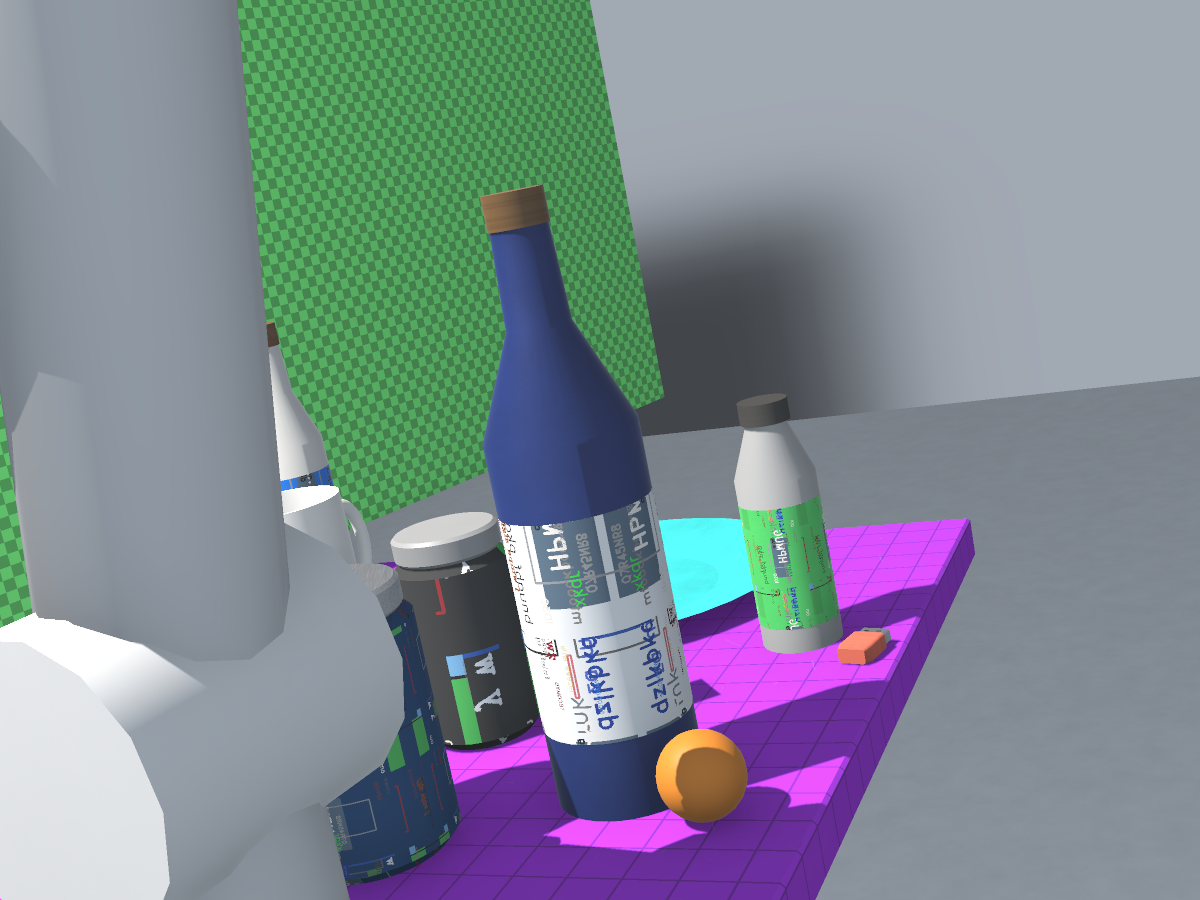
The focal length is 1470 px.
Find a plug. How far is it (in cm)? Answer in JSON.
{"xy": [863, 645], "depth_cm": 84.0}
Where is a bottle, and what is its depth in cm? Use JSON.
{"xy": [580, 536], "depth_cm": 67.8}
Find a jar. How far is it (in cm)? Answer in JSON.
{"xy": [468, 628], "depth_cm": 80.8}
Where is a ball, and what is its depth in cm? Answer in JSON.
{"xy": [701, 775], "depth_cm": 66.8}
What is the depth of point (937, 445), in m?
4.811
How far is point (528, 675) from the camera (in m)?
0.836
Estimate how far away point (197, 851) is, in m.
0.457
